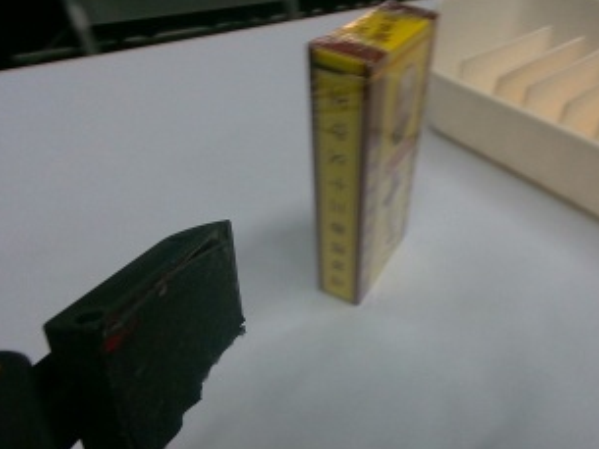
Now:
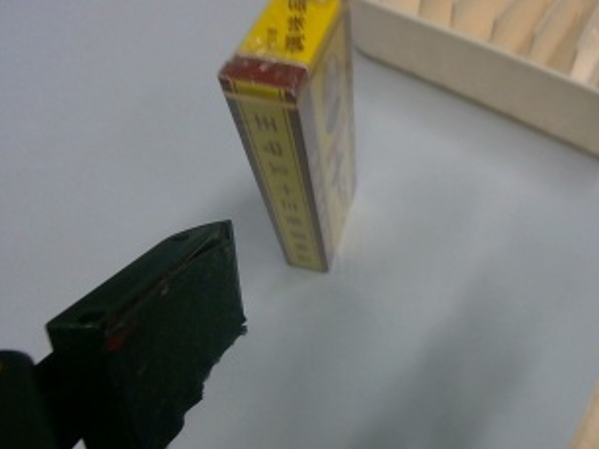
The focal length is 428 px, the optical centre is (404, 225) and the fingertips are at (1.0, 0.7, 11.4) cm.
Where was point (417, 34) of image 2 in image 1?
[488, 112]
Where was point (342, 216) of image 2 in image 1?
[385, 253]
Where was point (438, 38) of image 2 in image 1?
[509, 116]
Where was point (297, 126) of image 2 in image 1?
[367, 104]
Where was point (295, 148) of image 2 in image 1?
[359, 132]
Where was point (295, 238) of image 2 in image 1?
[334, 252]
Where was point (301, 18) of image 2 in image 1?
[391, 24]
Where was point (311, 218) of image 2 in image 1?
[355, 229]
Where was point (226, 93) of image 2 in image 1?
[309, 61]
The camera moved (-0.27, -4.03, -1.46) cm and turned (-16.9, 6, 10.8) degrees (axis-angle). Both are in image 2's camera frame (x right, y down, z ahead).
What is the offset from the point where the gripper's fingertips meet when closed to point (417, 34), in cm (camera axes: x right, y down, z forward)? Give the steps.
In image 1: (488, 112)
Lens distortion: small
With the camera's turn undone = (488, 112) rotated by (16.9, -6, -10.8) degrees = (412, -48)
Parallax in y = -48 - 34 = -82 px
Pixels from centre = -48 - 225 = -273 px
Depth = (focal length × move down - pixels from centre × move ahead) / parallax = (428 × (-4.03) - (-273) × (-1.46)) / (-82) = (-1724.84 - 398.58) / (-82) = -2123.42 / (-82) = 25.9 cm
Right of the camera = (x - centre x) × depth / focal length = (417 - 404) × 25.9 / 428 = 0.8 cm
Down from the camera = (y - centre y) × depth / focal length = (34 - 225) × 25.9 / 428 = -11.6 cm
From the fingertips = (right, down, depth) - fingertips = (0.8, -11.6, 25.9) - (1.0, 0.7, 11.4) = (-0.2, -12.3, 14.5) cm
Is that point where the fingertips would close? no
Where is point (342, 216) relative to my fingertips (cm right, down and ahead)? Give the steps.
In image 1: (385, 253)
Lens distortion: small
With the camera's turn undone = (385, 253) rotated by (16.9, -6, -10.8) degrees = (332, 133)
Parallax in y = 133 - 216 = -83 px
Pixels from centre = 133 - 225 = -92 px
Depth = (focal length × move down - pixels from centre × move ahead) / parallax = (428 × (-4.03) - (-92) × (-1.46)) / (-83) = (-1724.84 - 134.32) / (-83) = -1859.16 / (-83) = 22.4 cm
Right of the camera = (x - centre x) × depth / focal length = (342 - 404) × 22.4 / 428 = -3.2 cm
Down from the camera = (y - centre y) × depth / focal length = (216 - 225) × 22.4 / 428 = -0.5 cm
From the fingertips = (right, down, depth) - fingertips = (-3.2, -0.5, 22.4) - (1.0, 0.7, 11.4) = (-4.2, -1.2, 11.0) cm
Is that point where the fingertips would close? no
